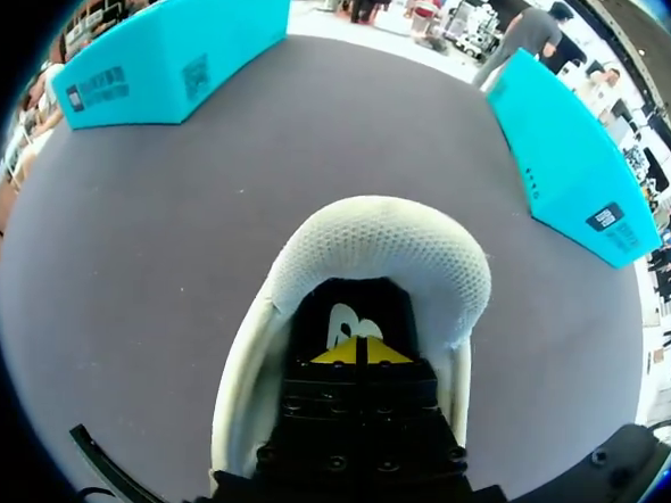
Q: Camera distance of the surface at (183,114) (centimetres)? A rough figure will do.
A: 19 cm
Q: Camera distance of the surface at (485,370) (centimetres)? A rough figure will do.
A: 14 cm
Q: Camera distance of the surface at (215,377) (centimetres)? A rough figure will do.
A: 12 cm
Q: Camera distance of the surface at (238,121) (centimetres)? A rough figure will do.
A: 20 cm
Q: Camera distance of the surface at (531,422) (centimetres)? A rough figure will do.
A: 12 cm
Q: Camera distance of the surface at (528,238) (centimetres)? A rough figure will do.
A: 20 cm
